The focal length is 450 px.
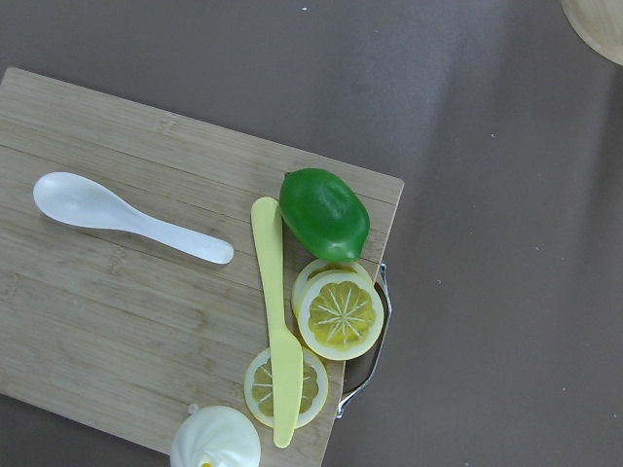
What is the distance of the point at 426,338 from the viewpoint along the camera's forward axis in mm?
334

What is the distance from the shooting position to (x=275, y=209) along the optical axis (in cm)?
32.9

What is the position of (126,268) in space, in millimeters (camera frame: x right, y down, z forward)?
(-140, 27, 339)

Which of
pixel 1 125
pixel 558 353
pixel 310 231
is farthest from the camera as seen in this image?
pixel 1 125

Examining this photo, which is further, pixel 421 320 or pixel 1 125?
pixel 1 125

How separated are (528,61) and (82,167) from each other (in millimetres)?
360

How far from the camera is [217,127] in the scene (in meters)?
0.348

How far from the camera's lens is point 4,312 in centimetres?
34.1

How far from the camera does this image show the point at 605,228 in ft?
1.105

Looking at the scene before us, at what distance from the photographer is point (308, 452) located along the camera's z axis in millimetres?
314

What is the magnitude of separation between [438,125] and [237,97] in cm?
16.2

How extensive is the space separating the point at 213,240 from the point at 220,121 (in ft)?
0.330

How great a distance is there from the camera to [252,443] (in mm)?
300

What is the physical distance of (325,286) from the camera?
0.312 m

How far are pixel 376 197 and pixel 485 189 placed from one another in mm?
86

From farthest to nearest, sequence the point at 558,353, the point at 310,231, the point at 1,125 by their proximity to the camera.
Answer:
the point at 1,125, the point at 558,353, the point at 310,231

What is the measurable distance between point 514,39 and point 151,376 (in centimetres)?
38.1

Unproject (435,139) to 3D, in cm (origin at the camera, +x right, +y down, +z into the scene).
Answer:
(9.6, -7.2, 35.1)

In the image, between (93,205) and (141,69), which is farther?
(141,69)

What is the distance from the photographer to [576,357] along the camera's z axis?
32.7 cm

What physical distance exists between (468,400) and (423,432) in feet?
0.131

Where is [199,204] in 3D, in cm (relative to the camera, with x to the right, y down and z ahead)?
(-8.6, -2.1, 34.1)
